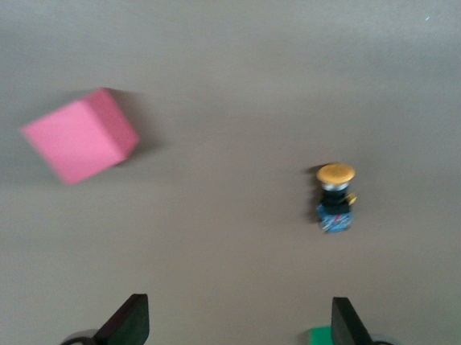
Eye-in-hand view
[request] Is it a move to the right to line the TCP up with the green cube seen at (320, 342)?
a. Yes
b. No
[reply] a
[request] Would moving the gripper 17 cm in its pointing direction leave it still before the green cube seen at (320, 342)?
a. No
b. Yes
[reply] b
